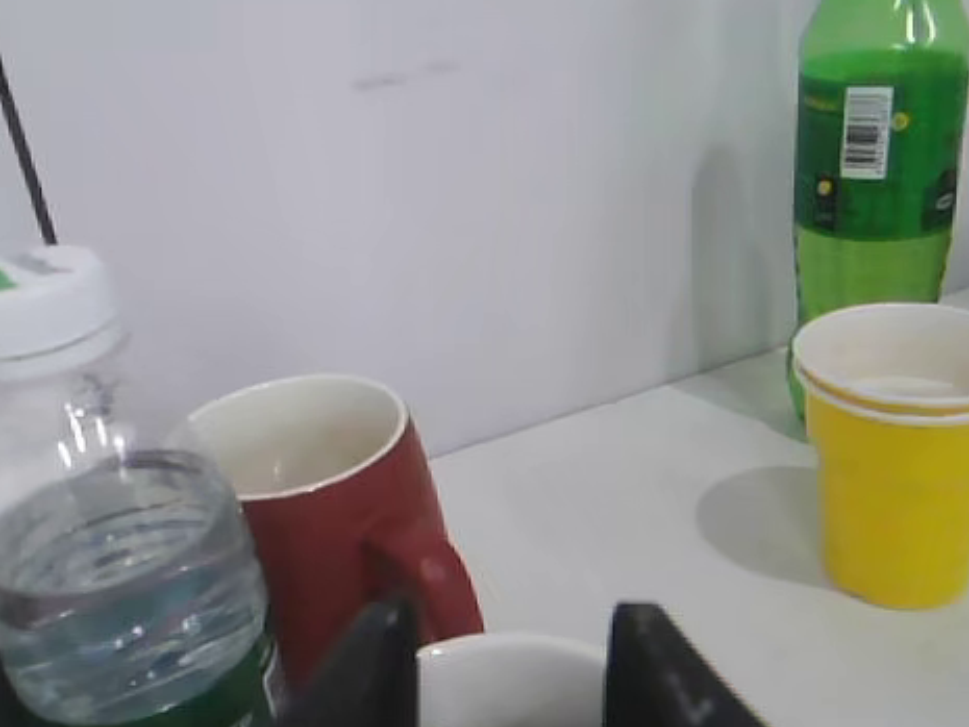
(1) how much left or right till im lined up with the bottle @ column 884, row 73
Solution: Right by 13.4 centimetres
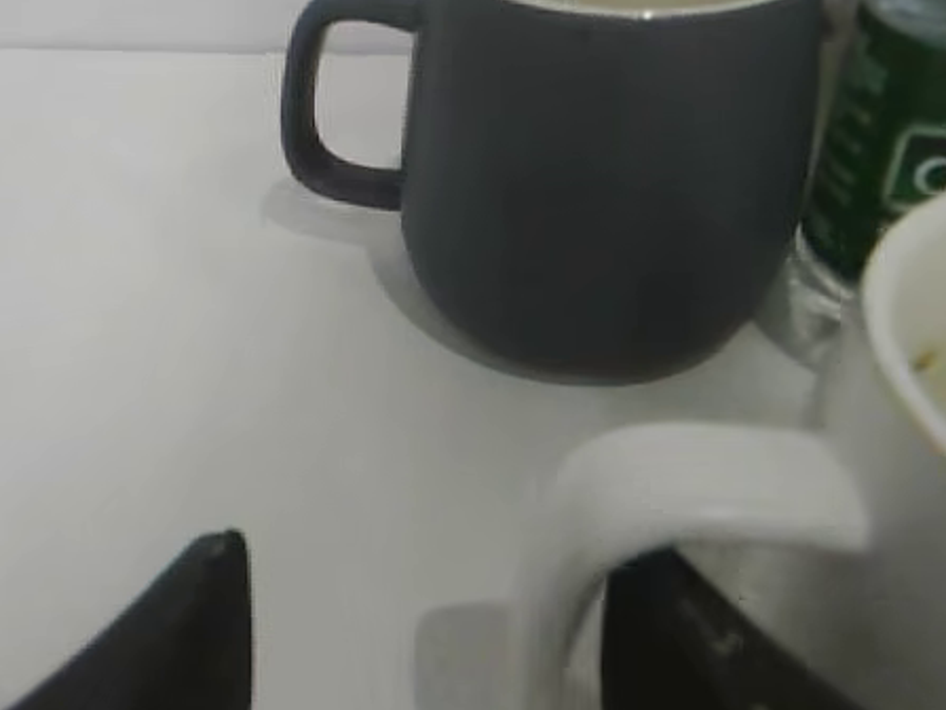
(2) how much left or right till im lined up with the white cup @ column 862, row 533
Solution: Right by 4.4 centimetres
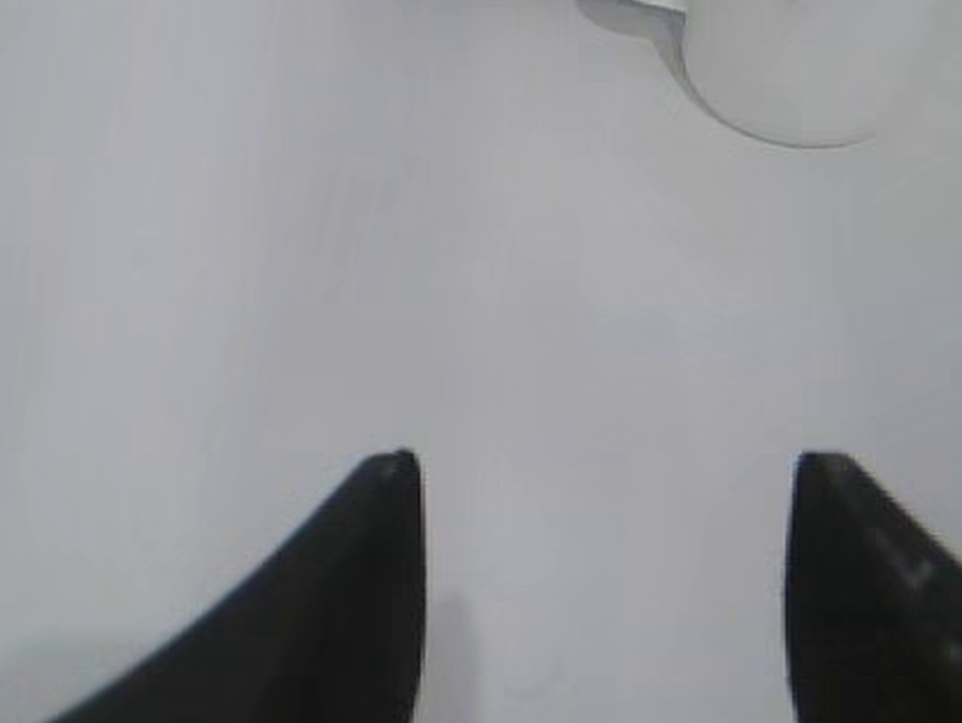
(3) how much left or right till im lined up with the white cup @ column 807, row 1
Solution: Right by 6.9 centimetres
